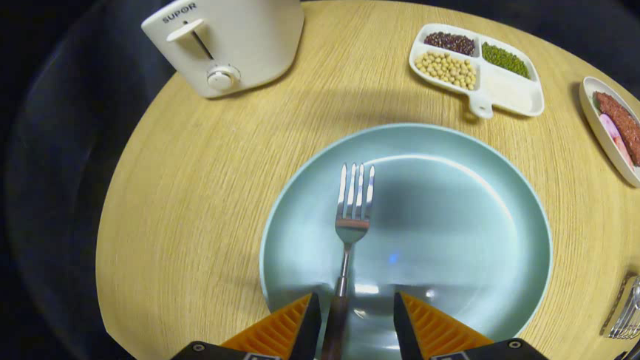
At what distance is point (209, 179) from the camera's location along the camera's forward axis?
0.753 ft

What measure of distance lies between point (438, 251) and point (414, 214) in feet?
0.123

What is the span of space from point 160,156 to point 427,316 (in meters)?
0.334

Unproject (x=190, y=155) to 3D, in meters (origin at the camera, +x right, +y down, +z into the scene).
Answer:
(-0.150, -0.034, 0.249)

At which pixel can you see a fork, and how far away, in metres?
(349,233), 0.170 metres

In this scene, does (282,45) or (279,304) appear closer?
(279,304)

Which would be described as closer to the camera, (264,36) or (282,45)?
(264,36)

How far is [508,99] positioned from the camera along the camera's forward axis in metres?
0.188

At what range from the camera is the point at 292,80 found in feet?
0.858

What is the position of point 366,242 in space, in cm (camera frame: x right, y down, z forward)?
(3.3, 5.2, 16.8)

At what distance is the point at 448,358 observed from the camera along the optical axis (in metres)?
0.051

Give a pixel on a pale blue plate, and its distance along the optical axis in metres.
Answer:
(471, 219), 0.156 metres

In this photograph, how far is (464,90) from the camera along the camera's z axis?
0.194m

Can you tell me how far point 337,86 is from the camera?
245 millimetres

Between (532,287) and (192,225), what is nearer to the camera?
(532,287)

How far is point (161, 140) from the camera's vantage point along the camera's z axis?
0.276 metres

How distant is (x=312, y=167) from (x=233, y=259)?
4.50 inches

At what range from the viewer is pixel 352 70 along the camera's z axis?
0.253 m

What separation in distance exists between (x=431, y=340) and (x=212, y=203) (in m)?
0.215

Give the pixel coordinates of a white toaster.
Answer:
[225, 30]

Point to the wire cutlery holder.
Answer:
(639, 304)
